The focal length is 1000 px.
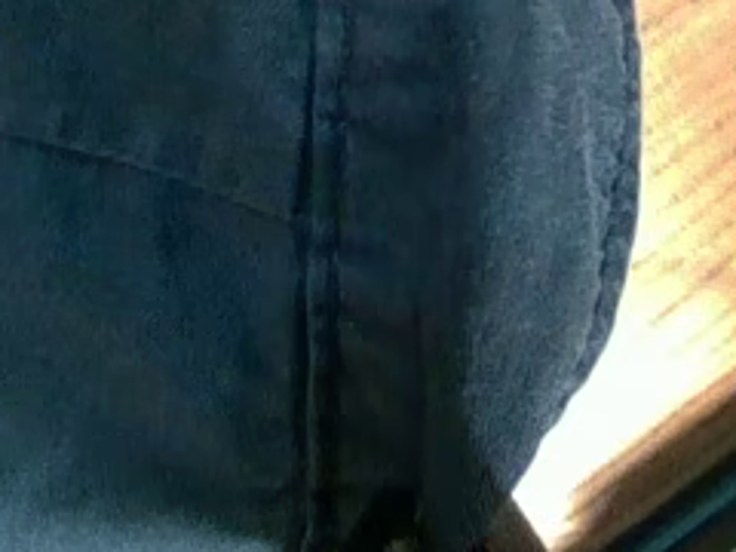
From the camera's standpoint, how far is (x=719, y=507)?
25.2cm

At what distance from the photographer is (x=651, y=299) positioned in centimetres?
23.4

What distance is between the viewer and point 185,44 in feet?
0.492

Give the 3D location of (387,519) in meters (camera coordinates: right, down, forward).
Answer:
(0.002, 0.020, 0.086)

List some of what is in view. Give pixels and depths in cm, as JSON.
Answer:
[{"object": "navy shorts", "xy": [7, 90], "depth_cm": 15.2}]

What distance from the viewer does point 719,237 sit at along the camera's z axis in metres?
0.233

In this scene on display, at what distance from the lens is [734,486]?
0.831 ft

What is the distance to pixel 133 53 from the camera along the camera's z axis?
151 mm

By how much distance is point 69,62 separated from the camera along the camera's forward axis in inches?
5.95

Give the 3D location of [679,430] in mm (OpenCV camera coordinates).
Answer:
(79, 39, 251)

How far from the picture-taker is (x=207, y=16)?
0.488 ft
